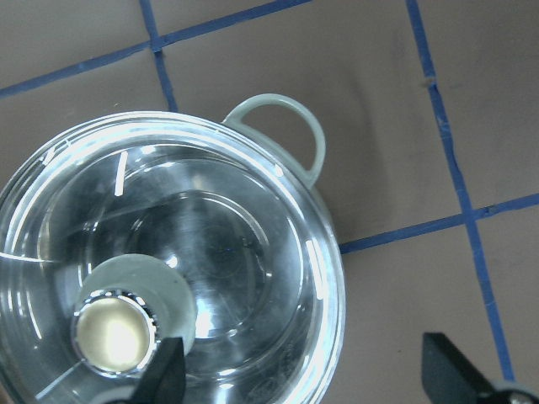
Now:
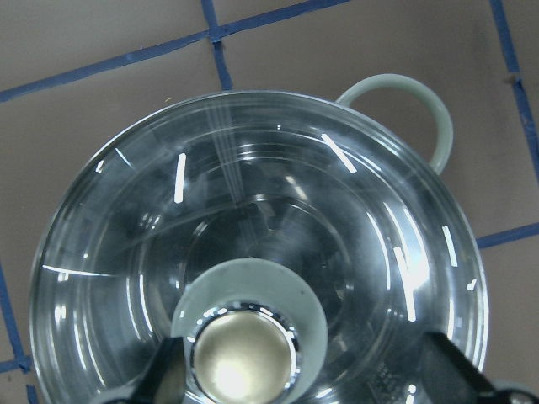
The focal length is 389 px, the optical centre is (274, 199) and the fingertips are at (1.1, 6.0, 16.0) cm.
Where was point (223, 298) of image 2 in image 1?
[107, 285]
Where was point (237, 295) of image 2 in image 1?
[117, 284]
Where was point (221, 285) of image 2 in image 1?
[111, 275]
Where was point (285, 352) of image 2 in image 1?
[145, 331]
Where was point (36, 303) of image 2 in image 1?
out of view
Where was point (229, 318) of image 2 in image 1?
[104, 301]
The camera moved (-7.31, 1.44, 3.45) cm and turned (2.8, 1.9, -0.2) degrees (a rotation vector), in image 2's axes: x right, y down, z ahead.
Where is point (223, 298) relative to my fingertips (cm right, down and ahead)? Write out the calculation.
Same point in image 1: (107, 285)
Lens distortion: small
Corrected for the turn = (107, 285) rotated by (-2.8, -1.9, 0.2) degrees = (89, 306)
Shift in x = 89 − 223 = -134 px
Pixels from centre = 89 − 274 = -185 px
Depth = (focal length × move right − pixels from centre × move ahead) ÷ shift = (389 × (-7.31) − (-185) × 3.45) ÷ (-134) = (-2843.59 − (-638.25)) ÷ (-134) = -2205.34 ÷ (-134) = 16.5 cm
Right of the camera = (x − centre x) × depth ÷ focal length = (223 − 274) × 16.5 ÷ 389 = -2.2 cm
Down from the camera = (y − centre y) × depth ÷ focal length = (298 − 199) × 16.5 ÷ 389 = 4.2 cm
Offset = (right, down, depth) − fingertips = (-2.2, 4.2, 16.5) − (1.1, 6.0, 16.0) = (-3.3, -1.8, 0.5) cm
Between the fingers? no
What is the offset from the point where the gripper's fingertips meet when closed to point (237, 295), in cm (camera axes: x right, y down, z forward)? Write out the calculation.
Same point in image 1: (117, 284)
Lens distortion: small
Corrected for the turn = (117, 284) rotated by (-2.8, -1.9, 0.2) degrees = (99, 305)
Shift in x = 99 − 237 = -138 px
Pixels from centre = 99 − 274 = -175 px
Depth = (focal length × move right − pixels from centre × move ahead) ÷ shift = (389 × (-7.31) − (-175) × 3.45) ÷ (-138) = (-2843.59 − (-603.75)) ÷ (-138) = -2239.84 ÷ (-138) = 16.2 cm
Right of the camera = (x − centre x) × depth ÷ focal length = (237 − 274) × 16.2 ÷ 389 = -1.5 cm
Down from the camera = (y − centre y) × depth ÷ focal length = (295 − 199) × 16.2 ÷ 389 = 4.0 cm
Offset = (right, down, depth) − fingertips = (-1.5, 4.0, 16.2) − (1.1, 6.0, 16.0) = (-2.6, -2.0, 0.2) cm
Between the fingers? no
